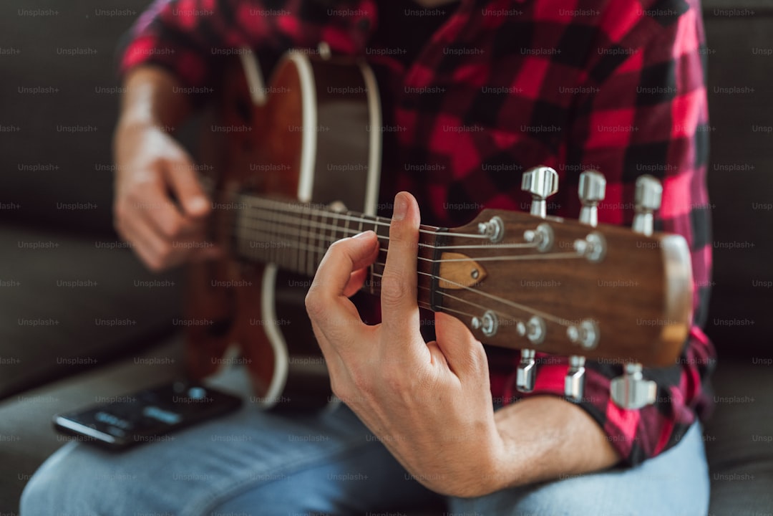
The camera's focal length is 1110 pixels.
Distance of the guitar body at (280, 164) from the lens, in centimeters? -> 124.9 cm
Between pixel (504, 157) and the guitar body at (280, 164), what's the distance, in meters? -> 0.267 m
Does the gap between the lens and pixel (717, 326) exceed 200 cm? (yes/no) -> no
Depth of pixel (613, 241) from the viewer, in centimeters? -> 77.6 cm
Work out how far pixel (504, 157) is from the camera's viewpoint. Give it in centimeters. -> 113.2 cm
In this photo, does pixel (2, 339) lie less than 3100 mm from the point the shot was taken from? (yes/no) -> yes
